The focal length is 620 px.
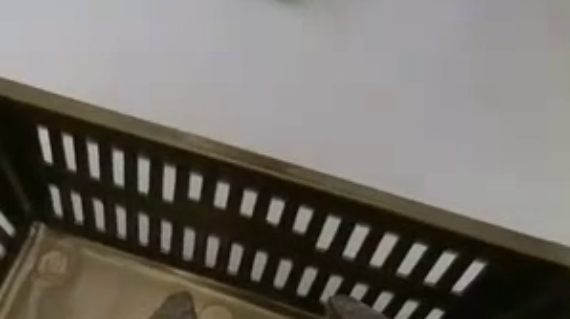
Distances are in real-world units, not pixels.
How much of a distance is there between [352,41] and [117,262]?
12.1 cm

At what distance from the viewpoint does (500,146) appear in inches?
8.80

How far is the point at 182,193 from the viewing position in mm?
153

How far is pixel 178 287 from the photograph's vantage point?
0.579 ft

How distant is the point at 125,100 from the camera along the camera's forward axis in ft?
0.70

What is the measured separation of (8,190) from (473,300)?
4.88 inches

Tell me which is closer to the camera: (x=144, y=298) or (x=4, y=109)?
(x=4, y=109)

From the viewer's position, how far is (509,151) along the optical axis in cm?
22.3

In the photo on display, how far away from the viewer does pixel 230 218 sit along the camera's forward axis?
15.5 centimetres

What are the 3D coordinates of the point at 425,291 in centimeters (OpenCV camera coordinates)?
(3.4, 3.3, 15.8)

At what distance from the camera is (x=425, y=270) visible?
0.15 meters

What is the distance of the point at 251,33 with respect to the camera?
236mm

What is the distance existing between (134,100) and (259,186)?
87 mm

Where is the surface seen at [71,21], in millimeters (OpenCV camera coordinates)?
(-80, -52, 227)

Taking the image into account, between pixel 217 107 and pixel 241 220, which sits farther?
pixel 217 107

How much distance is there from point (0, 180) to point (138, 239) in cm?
4.1

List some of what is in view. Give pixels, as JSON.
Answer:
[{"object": "black basket", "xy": [199, 281]}]

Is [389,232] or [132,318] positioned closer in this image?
[389,232]
